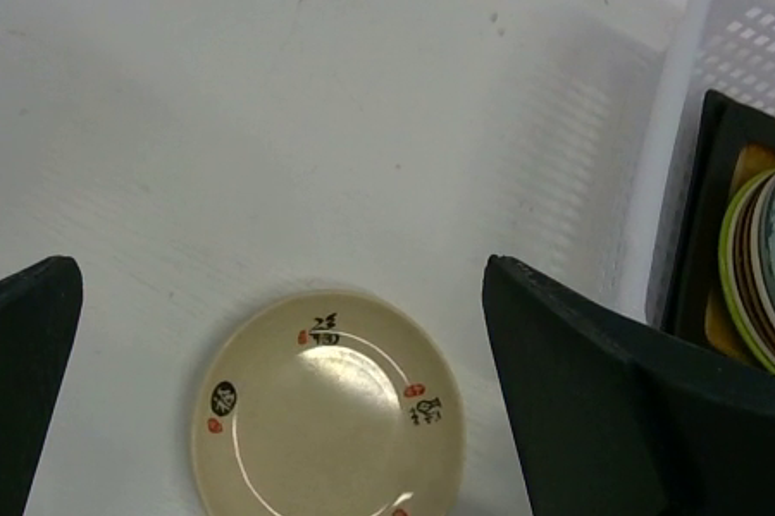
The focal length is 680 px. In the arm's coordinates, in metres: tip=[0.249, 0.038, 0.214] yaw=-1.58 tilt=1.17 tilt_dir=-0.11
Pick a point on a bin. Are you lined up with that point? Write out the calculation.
Bin: at (767, 35)
Going straight down, the gripper lands at: (196, 340)
Gap right in the picture ≈ 0.336 m
Gap up in the picture ≈ 0.183 m
Picture right, in the arm's axes = (cos(yaw), sin(yaw)) = (cos(-1.58), sin(-1.58)) = (-0.009, -1.000)
Picture up, in the arm's axes = (-sin(yaw), cos(yaw)) = (1.000, -0.009)
Move = gap right · picture right + gap up · picture up = 0.336 · (-0.009, -1.000) + 0.183 · (1.000, -0.009) = (0.180, -0.338) m
Target = tip + move = (0.249, 0.038) + (0.180, -0.338) = (0.429, -0.300) m
Length of the move = √(0.180² + (-0.338)²) = 0.383 m
Lined up (within 0.02 m)? 0.383 ≥ 0.02, so no
